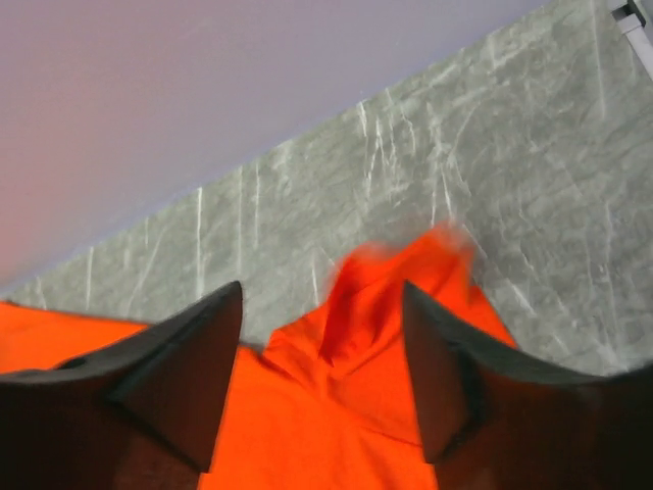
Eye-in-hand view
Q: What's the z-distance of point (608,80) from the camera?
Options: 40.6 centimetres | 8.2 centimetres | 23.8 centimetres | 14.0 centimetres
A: 23.8 centimetres
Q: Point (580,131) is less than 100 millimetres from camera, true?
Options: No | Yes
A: No
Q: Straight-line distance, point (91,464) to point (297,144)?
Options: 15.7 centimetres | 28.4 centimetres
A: 28.4 centimetres
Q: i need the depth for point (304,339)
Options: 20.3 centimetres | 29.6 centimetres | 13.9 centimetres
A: 29.6 centimetres
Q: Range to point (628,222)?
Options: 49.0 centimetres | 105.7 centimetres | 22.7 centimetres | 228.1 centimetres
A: 22.7 centimetres
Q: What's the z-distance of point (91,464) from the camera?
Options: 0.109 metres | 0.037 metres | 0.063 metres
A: 0.063 metres
